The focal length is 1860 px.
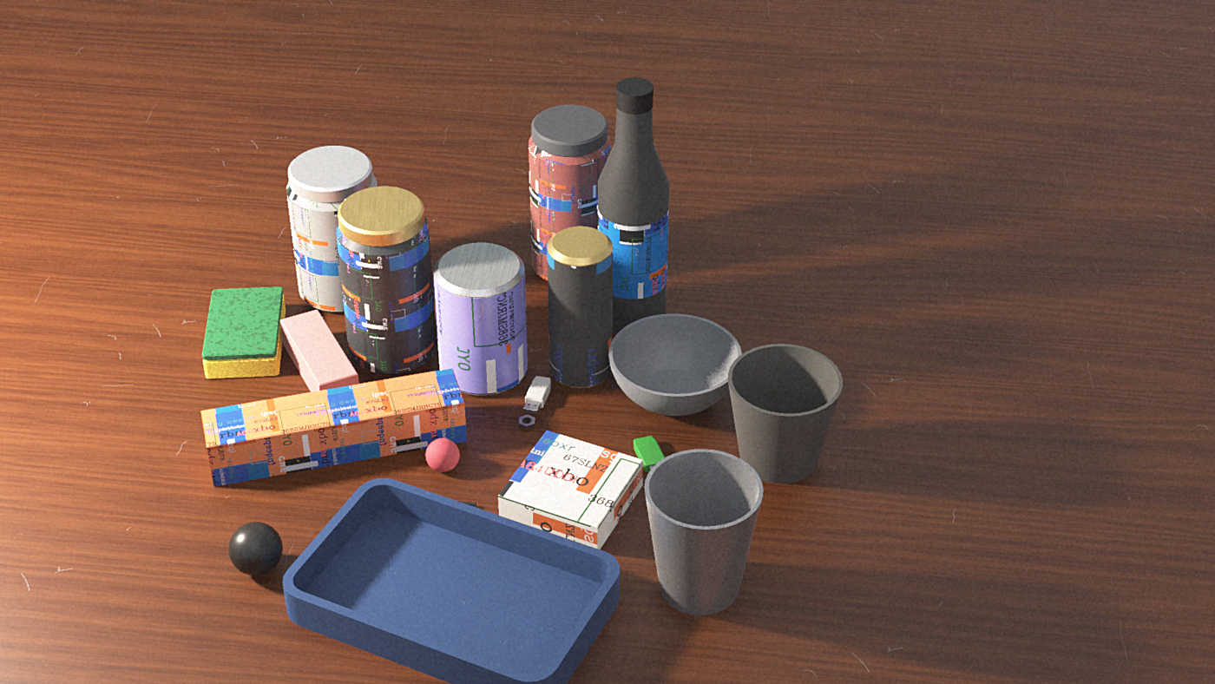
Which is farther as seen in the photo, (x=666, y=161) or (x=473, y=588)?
(x=666, y=161)

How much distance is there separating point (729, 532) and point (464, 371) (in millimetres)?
333

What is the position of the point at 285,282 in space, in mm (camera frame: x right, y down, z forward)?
(-291, -54, 1675)

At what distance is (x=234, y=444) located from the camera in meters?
1.440

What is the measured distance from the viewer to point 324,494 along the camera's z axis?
4.769ft

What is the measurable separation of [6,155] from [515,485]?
0.735 metres

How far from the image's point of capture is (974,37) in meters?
2.038

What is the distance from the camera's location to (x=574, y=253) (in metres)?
1.480

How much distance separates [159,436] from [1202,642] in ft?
2.699

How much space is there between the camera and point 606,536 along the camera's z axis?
1410 mm

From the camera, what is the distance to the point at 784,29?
205.0 cm

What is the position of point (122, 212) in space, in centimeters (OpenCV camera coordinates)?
(-46.1, -12.3, 176.3)

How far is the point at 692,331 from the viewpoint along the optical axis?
1.567 metres

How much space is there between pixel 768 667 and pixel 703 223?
55.7cm

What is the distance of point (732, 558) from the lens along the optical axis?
1.315 m

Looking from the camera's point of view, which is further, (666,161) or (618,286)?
(666,161)

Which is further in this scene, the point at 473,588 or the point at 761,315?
the point at 761,315
